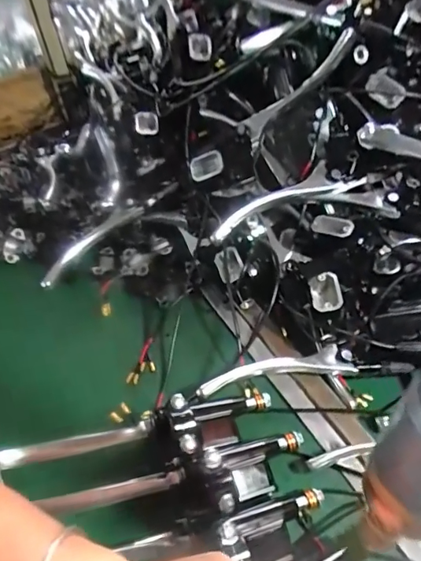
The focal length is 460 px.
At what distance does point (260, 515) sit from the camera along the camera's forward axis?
1.046ft

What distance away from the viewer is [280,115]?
50.3cm

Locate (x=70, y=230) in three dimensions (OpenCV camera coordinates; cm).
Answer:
(-17.0, -6.0, 56.5)

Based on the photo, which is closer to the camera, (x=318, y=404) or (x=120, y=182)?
(x=318, y=404)

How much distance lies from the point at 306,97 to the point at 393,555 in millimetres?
419

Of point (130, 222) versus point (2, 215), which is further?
point (2, 215)

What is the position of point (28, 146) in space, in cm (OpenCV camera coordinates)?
(-27.4, -20.0, 71.3)

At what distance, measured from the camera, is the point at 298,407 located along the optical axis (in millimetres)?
399

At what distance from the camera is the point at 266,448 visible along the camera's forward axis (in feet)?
1.173

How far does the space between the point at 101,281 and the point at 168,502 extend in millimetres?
268

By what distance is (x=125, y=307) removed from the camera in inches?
19.71

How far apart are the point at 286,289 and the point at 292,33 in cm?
26.9

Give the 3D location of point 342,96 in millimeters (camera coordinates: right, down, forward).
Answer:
(137, -190, 499)

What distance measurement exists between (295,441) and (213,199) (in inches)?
10.12

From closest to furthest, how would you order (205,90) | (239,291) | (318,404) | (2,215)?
(318,404) → (239,291) → (205,90) → (2,215)

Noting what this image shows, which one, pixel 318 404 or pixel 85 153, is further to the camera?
pixel 85 153

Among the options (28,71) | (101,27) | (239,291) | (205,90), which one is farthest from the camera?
(101,27)

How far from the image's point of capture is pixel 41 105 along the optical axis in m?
0.740

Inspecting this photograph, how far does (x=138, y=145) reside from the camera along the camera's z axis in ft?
1.838

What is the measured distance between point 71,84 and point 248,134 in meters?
0.337

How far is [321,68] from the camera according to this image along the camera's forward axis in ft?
1.542

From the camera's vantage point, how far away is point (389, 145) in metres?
0.381

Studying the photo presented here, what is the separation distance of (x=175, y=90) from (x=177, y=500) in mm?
456
